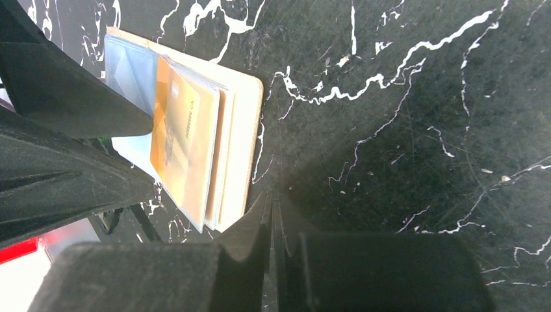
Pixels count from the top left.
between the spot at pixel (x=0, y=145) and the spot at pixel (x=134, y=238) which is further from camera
the spot at pixel (x=134, y=238)
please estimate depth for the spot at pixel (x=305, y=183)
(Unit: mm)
141 mm
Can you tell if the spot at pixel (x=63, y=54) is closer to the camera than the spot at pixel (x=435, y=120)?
no
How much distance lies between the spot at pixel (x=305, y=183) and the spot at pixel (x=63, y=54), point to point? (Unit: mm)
165 mm
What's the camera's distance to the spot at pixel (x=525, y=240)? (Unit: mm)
92 mm
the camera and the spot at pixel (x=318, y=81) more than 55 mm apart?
yes
